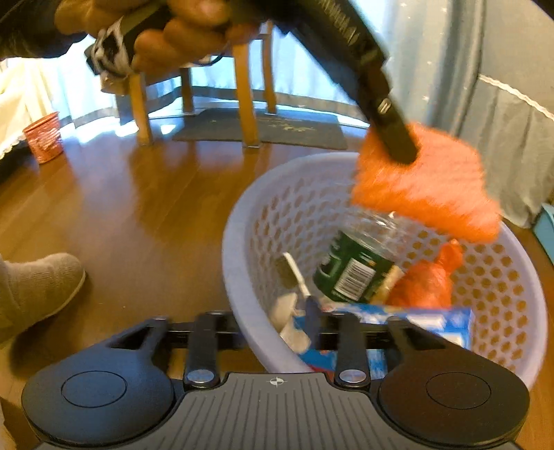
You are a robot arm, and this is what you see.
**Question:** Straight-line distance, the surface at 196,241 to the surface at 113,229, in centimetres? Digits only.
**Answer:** 19.7

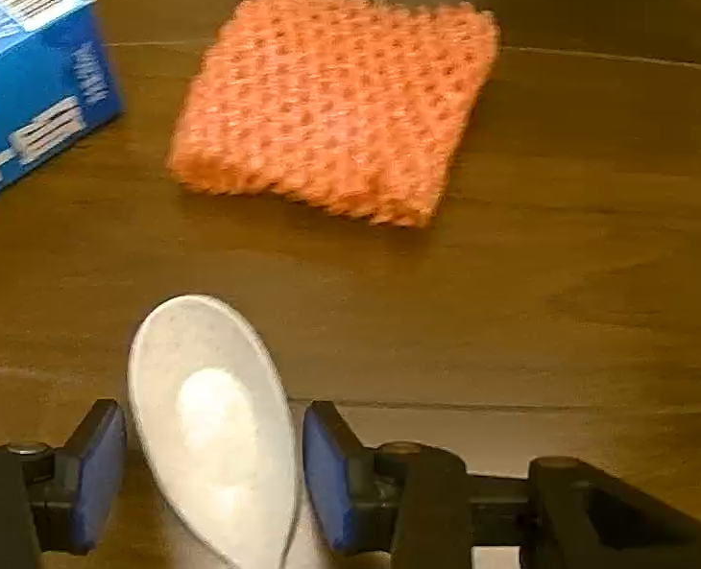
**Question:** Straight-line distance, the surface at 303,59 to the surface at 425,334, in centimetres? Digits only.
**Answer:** 9.4

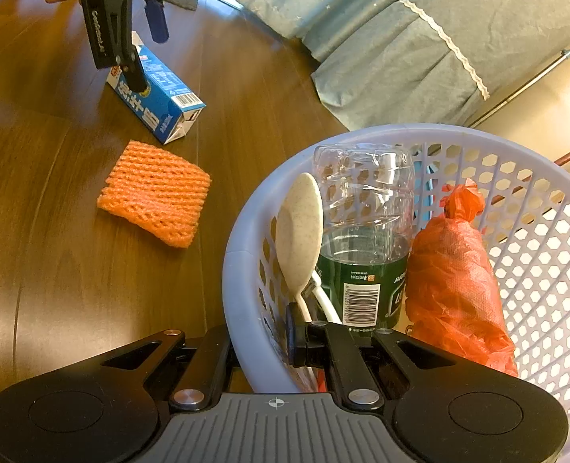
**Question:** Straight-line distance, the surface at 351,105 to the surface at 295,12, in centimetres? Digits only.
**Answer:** 37.3

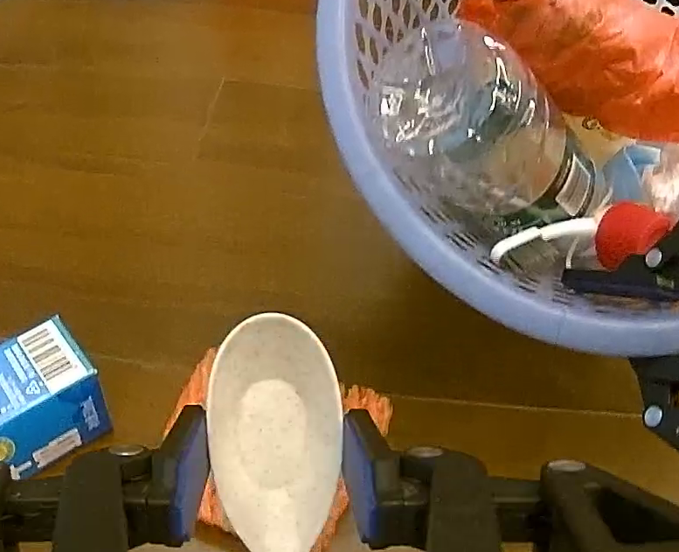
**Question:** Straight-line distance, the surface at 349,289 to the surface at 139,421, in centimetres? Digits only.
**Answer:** 13.8

